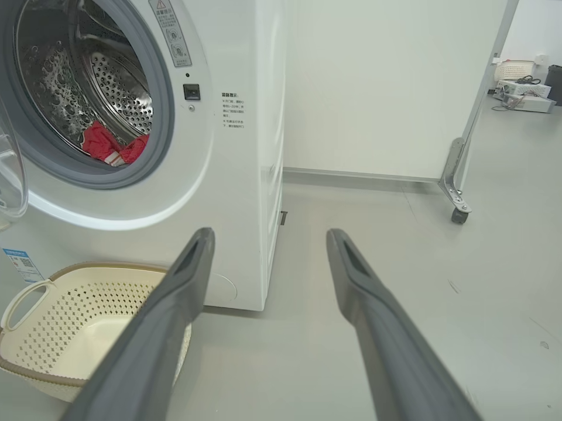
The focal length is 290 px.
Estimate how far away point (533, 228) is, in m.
0.844
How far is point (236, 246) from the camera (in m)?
0.481
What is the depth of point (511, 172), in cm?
116.7
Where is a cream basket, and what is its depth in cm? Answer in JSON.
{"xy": [78, 316], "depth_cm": 54.7}
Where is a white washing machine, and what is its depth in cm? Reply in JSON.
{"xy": [236, 176], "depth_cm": 40.8}
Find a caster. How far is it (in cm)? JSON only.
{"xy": [456, 214], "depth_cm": 86.1}
